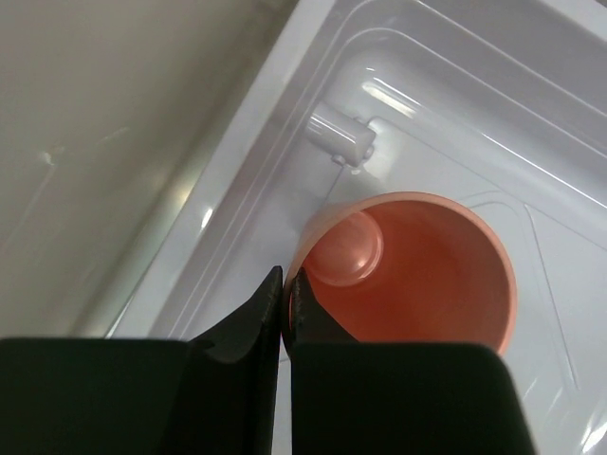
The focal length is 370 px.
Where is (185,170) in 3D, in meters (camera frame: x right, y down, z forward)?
(-0.091, -0.047, 0.287)

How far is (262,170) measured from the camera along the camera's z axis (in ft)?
0.724

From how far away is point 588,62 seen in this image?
7.95 inches

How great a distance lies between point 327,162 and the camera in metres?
0.286

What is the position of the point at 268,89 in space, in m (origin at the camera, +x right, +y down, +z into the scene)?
(-0.016, -0.066, 0.173)

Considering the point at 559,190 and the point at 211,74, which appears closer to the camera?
the point at 211,74

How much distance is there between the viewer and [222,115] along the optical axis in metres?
0.281

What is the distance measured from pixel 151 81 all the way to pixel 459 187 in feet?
0.760

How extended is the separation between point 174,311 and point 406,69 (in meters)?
0.231

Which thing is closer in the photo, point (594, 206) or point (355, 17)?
point (355, 17)

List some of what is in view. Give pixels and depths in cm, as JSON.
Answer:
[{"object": "salmon cup", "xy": [427, 275], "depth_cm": 18.6}, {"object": "bin", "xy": [455, 85], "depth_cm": 26.8}]

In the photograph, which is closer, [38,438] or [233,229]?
[38,438]

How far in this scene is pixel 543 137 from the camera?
0.890 feet

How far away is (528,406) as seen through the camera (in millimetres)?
301

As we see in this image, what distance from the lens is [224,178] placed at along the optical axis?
0.173 metres

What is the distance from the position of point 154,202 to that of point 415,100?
21.5cm

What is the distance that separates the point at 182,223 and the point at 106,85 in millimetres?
64

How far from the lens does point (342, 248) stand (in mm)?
237
